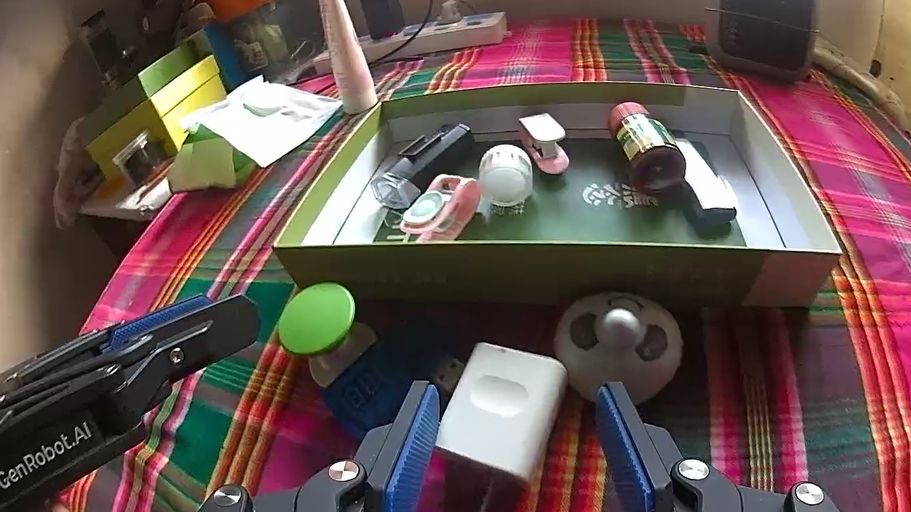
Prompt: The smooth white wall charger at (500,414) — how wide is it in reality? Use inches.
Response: 1.3 in.

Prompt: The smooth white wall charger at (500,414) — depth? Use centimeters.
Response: 12.0 cm.

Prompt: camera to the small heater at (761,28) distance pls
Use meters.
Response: 0.278 m.

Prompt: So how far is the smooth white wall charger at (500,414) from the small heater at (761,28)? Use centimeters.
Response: 40.8 cm.

